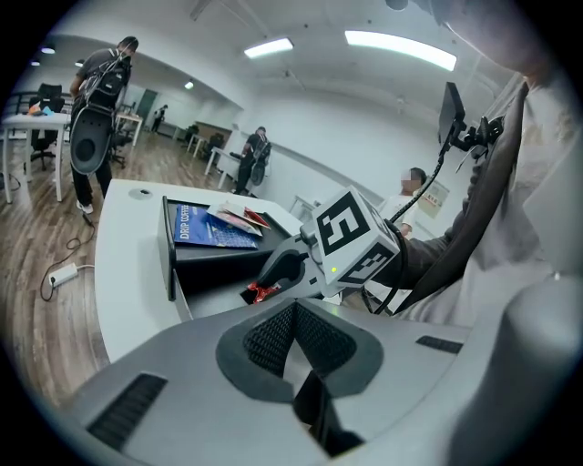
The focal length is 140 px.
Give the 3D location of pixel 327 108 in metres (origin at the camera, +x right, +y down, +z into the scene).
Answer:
(0.701, -2.488, 2.208)

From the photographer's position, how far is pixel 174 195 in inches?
12.64

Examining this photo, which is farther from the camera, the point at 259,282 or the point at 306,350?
the point at 259,282

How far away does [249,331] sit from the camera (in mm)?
55

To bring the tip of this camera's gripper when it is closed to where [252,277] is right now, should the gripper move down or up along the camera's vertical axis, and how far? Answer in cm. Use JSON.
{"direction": "down", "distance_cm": 3.2}

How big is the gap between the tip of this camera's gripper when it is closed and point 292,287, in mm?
66

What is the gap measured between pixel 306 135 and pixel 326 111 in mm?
657

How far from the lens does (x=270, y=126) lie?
2.88m

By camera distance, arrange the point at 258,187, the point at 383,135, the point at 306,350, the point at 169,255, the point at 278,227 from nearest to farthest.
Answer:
the point at 306,350 < the point at 169,255 < the point at 278,227 < the point at 383,135 < the point at 258,187

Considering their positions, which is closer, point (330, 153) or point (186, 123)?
point (330, 153)

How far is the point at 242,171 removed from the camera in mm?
2711

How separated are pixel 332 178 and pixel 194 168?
325.2cm

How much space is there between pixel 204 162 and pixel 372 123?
15.073ft

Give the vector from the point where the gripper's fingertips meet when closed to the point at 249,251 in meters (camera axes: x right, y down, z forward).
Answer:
(-0.074, -0.022, 0.091)

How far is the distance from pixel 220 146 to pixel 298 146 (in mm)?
2708

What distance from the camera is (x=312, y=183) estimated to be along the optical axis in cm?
259.4

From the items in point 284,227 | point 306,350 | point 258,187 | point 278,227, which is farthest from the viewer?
point 258,187

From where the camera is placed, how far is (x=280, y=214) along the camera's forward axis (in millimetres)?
715

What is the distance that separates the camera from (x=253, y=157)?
2577mm

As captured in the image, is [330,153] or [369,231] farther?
[330,153]

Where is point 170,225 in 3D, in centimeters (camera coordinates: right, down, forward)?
(-15.2, -0.7, 13.8)

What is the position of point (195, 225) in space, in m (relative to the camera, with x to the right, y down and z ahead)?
(-0.133, -0.008, 0.165)

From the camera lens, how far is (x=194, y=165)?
3.03 m

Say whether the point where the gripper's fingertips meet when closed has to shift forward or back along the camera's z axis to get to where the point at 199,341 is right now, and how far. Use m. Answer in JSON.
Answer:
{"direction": "back", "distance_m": 0.067}

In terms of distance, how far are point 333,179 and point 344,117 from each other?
4.167ft

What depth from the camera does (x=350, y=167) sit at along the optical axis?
2.20 m

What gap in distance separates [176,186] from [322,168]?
253.4cm
